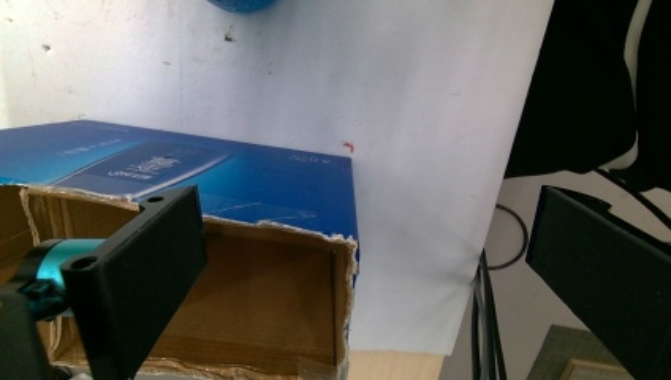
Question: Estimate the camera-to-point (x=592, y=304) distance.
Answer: 3.1 inches

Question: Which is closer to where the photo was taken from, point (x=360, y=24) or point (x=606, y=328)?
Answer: point (x=606, y=328)

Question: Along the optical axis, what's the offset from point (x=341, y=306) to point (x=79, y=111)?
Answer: 4.0 inches

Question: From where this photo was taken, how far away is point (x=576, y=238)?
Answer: 3.3 inches

